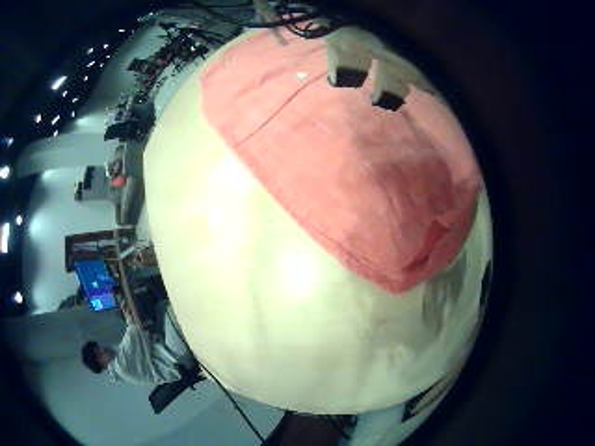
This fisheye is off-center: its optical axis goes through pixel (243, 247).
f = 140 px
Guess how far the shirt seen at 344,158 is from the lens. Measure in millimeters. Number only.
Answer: 80
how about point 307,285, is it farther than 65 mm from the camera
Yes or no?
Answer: yes
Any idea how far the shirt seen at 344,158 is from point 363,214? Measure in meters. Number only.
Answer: 0.046
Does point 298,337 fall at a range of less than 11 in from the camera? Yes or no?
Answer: yes
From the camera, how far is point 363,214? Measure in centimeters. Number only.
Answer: 8.1
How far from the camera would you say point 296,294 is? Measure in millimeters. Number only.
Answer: 122
